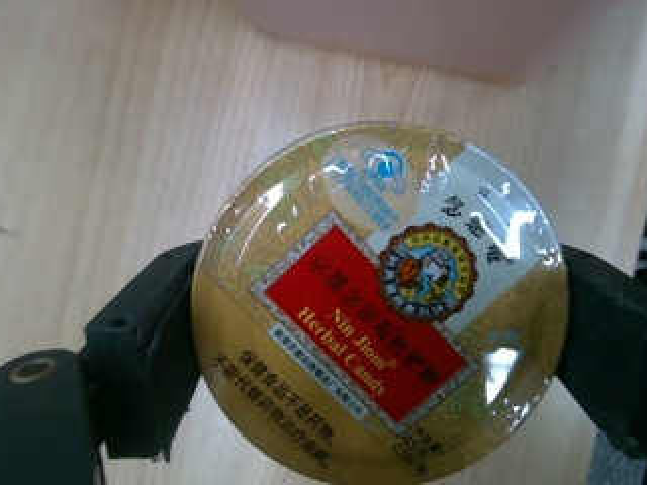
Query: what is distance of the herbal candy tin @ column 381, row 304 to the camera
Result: 6.9 centimetres.
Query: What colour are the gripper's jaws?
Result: The gripper's jaws are black.
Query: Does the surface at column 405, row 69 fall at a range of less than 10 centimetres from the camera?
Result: no
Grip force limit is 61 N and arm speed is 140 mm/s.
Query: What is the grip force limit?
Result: The grip force limit is 61 N.
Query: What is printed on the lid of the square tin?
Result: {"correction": "the tin is round, not square", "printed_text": "Nin Jiom Herbal Candy, along with Chinese text"}
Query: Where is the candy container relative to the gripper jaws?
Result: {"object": "candy container", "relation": "between", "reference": "the two gripper jaws"}
